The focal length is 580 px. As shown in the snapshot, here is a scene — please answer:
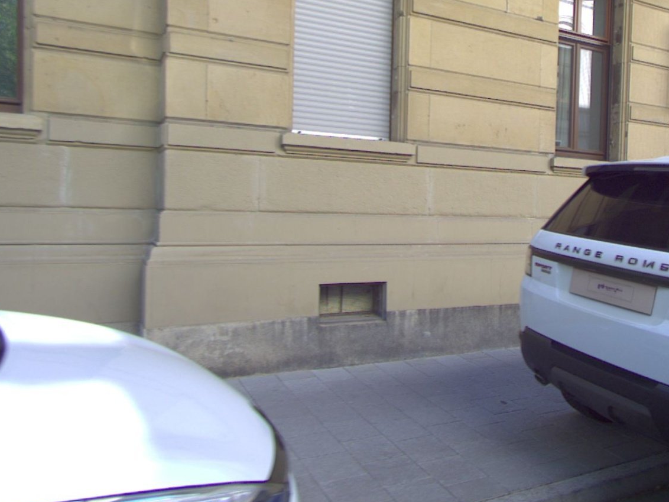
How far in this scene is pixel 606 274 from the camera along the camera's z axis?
273cm

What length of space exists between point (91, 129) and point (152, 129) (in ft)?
1.42

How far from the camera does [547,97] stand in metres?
5.99

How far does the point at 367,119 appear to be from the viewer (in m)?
5.48

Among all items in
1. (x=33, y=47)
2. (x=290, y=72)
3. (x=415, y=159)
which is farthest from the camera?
(x=415, y=159)

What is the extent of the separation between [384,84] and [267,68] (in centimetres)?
121

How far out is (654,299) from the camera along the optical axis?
256 centimetres

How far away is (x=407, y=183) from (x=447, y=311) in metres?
1.26

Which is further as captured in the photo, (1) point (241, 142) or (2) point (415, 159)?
(2) point (415, 159)

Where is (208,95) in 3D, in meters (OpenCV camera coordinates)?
(-0.98, -1.18, 4.68)

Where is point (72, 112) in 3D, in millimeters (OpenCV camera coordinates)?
(-1960, -1012, 4624)

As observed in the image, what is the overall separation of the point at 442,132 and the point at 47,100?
3.31 metres

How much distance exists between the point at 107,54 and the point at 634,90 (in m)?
5.66

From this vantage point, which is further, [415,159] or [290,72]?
[415,159]

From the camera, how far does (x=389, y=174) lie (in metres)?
5.37

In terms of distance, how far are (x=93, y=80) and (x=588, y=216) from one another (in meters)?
3.78

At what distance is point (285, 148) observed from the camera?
494 cm

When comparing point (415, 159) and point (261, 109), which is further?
point (415, 159)

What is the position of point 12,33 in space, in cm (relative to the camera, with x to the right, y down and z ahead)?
(-241, -158, 464)

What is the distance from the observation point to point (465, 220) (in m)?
5.67

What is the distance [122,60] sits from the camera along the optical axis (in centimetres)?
473

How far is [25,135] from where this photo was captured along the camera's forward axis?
453cm

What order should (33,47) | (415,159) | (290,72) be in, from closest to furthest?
(33,47) → (290,72) → (415,159)
